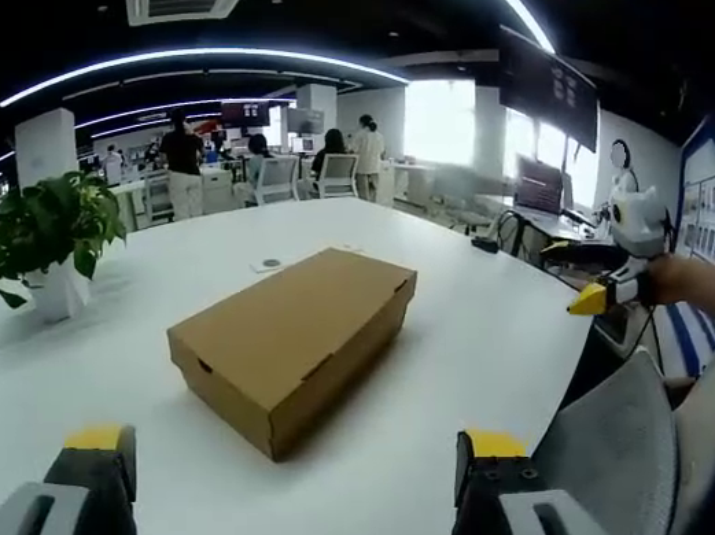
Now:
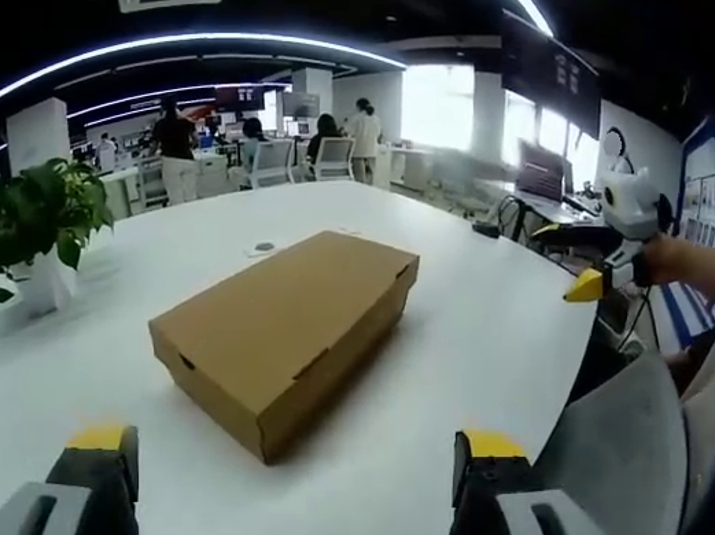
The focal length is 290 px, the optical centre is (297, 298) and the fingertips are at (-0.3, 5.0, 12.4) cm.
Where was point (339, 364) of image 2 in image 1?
[341, 371]
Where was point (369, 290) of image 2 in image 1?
[370, 303]
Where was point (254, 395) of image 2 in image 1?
[267, 393]
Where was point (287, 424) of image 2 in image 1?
[292, 426]
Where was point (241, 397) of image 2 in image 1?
[255, 395]
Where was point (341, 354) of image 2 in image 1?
[343, 362]
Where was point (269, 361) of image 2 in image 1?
[279, 365]
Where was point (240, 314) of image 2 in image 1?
[252, 324]
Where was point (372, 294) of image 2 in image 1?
[373, 307]
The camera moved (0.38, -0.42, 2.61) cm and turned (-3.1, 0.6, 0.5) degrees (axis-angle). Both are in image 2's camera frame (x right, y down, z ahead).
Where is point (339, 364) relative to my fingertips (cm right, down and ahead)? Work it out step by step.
Match in image 1: (341, 371)
Lens distortion: too large to triangulate
Estimated depth ≈ 26.5 cm
Right of the camera ≈ 4.0 cm
Down from the camera ≈ 6.1 cm
From the fingertips = (right, down, depth) − fingertips = (4.0, 6.1, 26.5) − (-0.3, 5.0, 12.4) = (4.3, 1.1, 14.1) cm
Between the fingers? no
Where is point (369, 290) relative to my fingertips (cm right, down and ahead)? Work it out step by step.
Match in image 1: (370, 303)
Lens distortion: small
With the camera's turn undone = (370, 303) rotated by (3.1, -0.6, -0.5) degrees = (367, 287)
Shift in y = 287 − 290 = -3 px, too small to triangulate
Estimated depth ≈ 29.7 cm
Right of the camera ≈ 7.6 cm
Down from the camera ≈ -0.9 cm
From the fingertips = (right, down, depth) − fingertips = (7.6, -0.9, 29.7) − (-0.3, 5.0, 12.4) = (7.9, -5.9, 17.3) cm
Between the fingers? no
